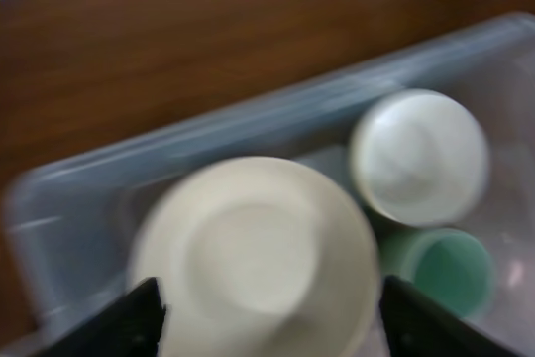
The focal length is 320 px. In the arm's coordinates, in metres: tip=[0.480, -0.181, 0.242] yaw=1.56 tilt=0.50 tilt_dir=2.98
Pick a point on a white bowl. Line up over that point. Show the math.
White bowl: at (256, 246)
Where the gripper would land: (256, 223)
Offset right in the picture ≈ 0.000 m
Offset up in the picture ≈ -0.023 m
Picture right, in the arm's axes = (cos(yaw), sin(yaw)) = (cos(1.56), sin(1.56)) = (0.011, 1.000)
Picture up, in the arm's axes = (-sin(yaw), cos(yaw)) = (-1.000, 0.011)
Move = offset right × picture right + offset up × picture up = 0.000 × (0.011, 1.000) + (-0.023) × (-1.000, 0.011) = (0.023, 0.000) m
Target = tip + move = (0.480, -0.181) + (0.023, 0.000) = (0.503, -0.181) m
Distance to move = √(0.023² + 0.000²) = 0.023 m
Lined up already (within 0.02 m)? 0.023 ≥ 0.02, so no
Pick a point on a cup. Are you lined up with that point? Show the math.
Cup: at (438, 258)
Where the gripper would land: (256, 223)
Offset right in the picture ≈ 0.172 m
Offset up in the picture ≈ -0.030 m
Picture right, in the arm's axes = (cos(yaw), sin(yaw)) = (cos(1.56), sin(1.56)) = (0.011, 1.000)
Picture up, in the arm's axes = (-sin(yaw), cos(yaw)) = (-1.000, 0.011)
Move = offset right × picture right + offset up × picture up = 0.172 × (0.011, 1.000) + (-0.030) × (-1.000, 0.011) = (0.032, 0.172) m
Target = tip + move = (0.480, -0.181) + (0.032, 0.172) = (0.512, -0.009) m
Distance to move = √(0.032² + 0.172²) = 0.175 m
Lined up (within 0.02 m)? 0.175 ≥ 0.02, so no
